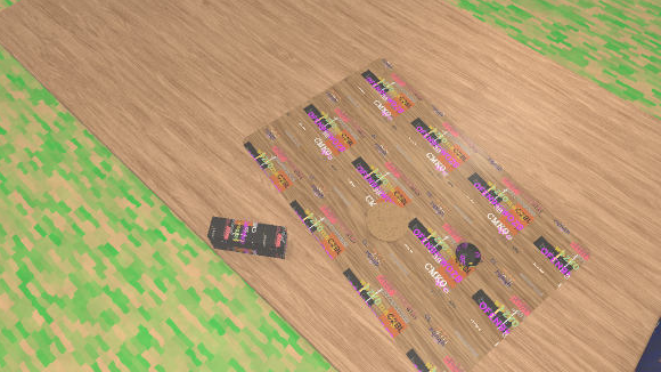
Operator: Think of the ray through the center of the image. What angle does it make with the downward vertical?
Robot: ~26°
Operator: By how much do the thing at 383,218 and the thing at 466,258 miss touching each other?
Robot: ~10.2 cm
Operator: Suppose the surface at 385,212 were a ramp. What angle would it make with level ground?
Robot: ~0°
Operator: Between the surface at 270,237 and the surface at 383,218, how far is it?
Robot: ~25.6 cm
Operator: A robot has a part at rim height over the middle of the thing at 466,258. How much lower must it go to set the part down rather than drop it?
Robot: ~0.8 cm
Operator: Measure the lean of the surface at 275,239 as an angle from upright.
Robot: ~89°
